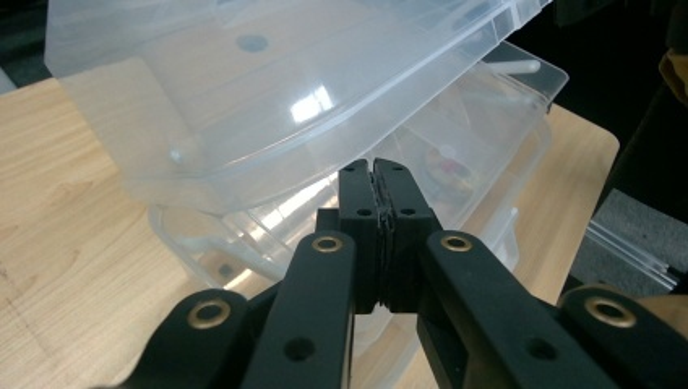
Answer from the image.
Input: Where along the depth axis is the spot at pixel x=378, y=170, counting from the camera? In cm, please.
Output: It's about 12.1 centimetres away.
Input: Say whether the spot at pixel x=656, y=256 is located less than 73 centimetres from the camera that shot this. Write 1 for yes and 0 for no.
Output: 0
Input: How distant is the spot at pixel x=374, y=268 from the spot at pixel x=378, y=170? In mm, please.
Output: I'd say 45 millimetres.
